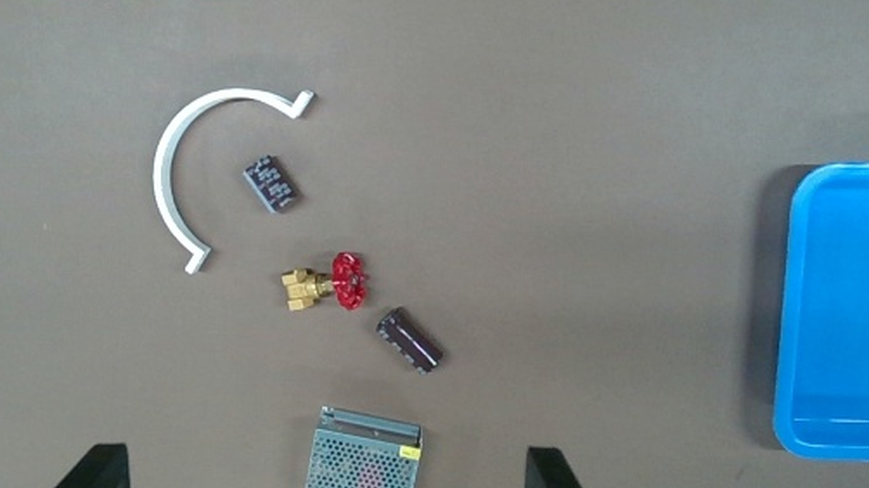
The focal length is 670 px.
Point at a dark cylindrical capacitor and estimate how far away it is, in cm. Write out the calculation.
Position in the image: (409, 341)
Opposite edges: (385, 314), (437, 366)
Span in pixels = √((437 - 385)² + (366 - 314)²) = 74 px
True span ≈ 6.8 cm
Depth = focal length · true span / span in pixels = 670 · 6.8 / 74 = 61.6 cm
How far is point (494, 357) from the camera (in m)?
0.633
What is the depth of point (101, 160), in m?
0.634
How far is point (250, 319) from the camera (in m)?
0.645
